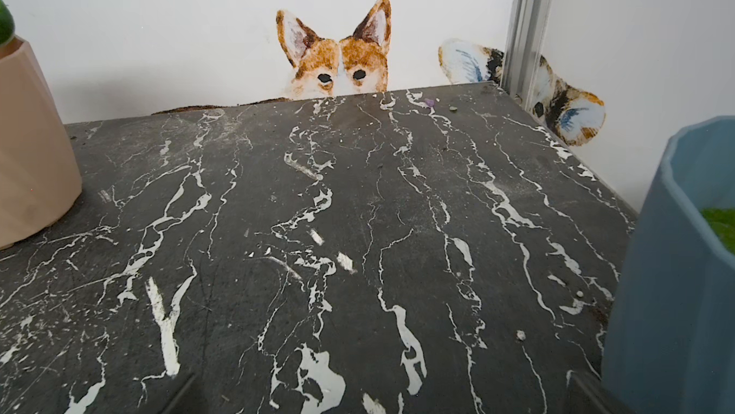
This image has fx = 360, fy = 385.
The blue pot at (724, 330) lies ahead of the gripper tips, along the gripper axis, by 0.4 in.
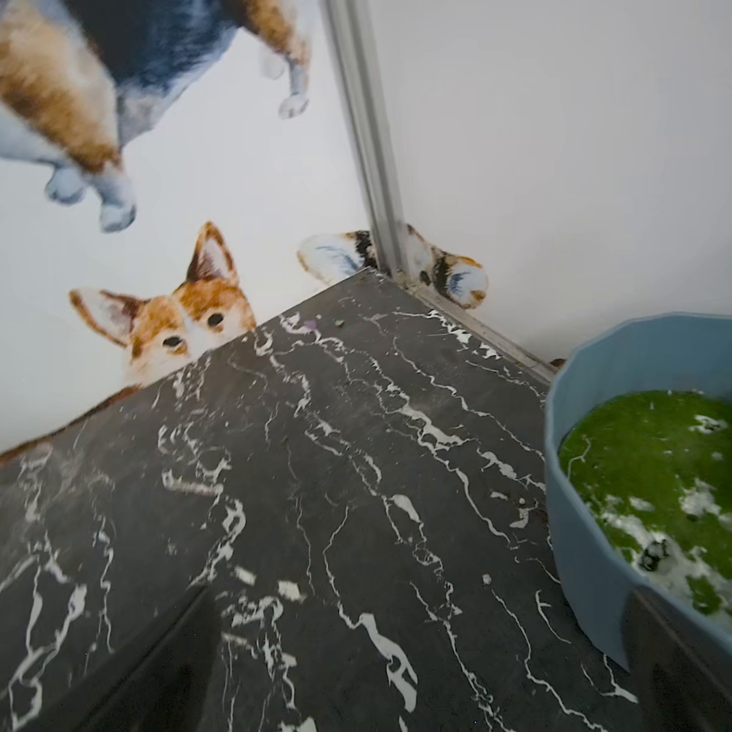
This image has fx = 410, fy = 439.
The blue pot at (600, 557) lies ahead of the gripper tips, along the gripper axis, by 1.2 in.
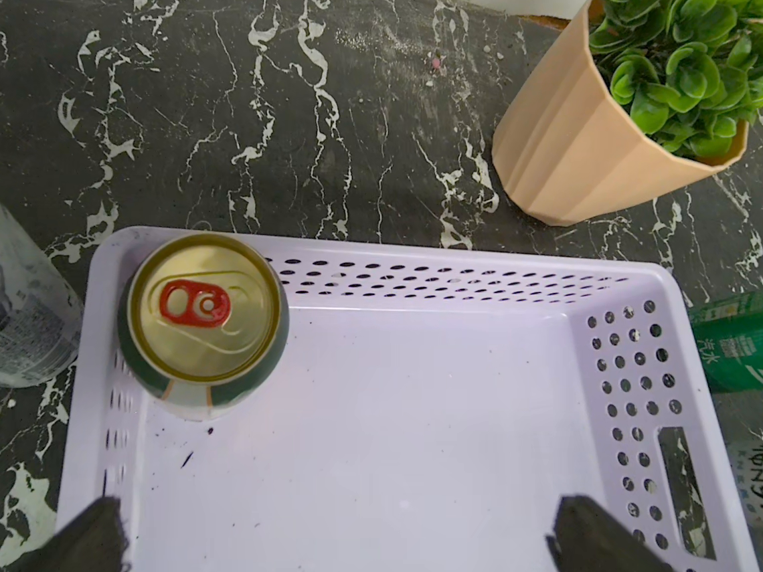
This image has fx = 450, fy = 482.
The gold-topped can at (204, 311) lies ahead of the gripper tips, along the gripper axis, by 3.1 in.
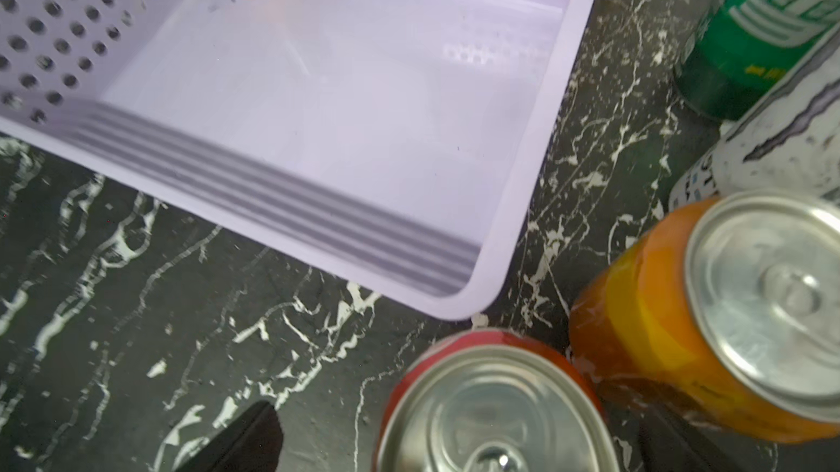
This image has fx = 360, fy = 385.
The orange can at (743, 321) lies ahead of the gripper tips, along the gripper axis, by 0.3 in.
